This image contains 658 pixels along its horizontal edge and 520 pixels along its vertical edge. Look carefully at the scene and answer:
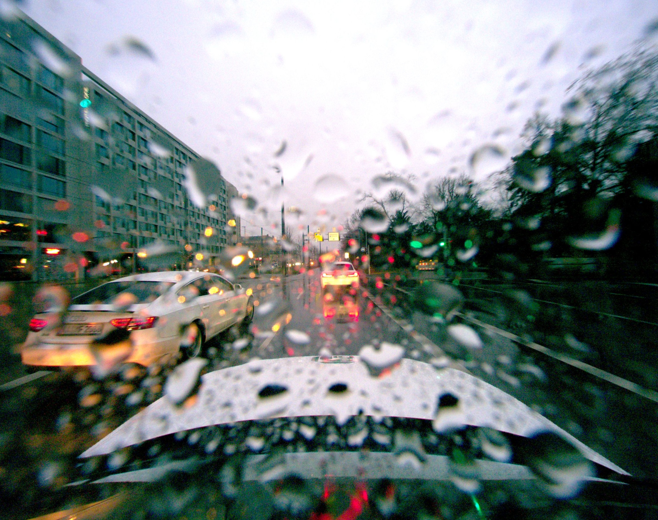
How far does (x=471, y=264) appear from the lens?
49171 millimetres

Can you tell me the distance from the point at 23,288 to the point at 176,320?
1498 millimetres

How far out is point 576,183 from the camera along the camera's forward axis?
24.0 meters

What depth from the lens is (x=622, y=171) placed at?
23.6 meters

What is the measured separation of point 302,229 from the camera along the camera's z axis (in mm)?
50688

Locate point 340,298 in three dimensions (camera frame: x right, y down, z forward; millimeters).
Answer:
(495, 1675, 11452)

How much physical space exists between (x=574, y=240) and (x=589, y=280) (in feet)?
37.8

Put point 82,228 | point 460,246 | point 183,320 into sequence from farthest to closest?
point 460,246
point 82,228
point 183,320

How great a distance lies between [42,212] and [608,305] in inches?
2213

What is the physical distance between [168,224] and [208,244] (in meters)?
18.7

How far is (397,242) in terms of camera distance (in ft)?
145

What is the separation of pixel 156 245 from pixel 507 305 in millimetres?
63709

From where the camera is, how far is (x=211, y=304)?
4.55 m

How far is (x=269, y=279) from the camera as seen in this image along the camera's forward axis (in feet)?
86.9

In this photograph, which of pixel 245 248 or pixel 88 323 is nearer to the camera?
pixel 88 323

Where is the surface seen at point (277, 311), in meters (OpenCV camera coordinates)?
(-5.14, 5.08, 26.14)

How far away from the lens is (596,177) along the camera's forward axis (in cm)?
3234

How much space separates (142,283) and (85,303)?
28.4 inches

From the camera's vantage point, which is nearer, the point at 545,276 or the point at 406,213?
the point at 545,276

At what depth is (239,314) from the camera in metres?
5.95

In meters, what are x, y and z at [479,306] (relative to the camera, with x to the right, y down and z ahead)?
(4.55, 1.39, 7.89)

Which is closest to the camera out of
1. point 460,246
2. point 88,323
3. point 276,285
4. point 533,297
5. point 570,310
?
point 88,323

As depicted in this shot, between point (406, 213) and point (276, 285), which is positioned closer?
point (276, 285)
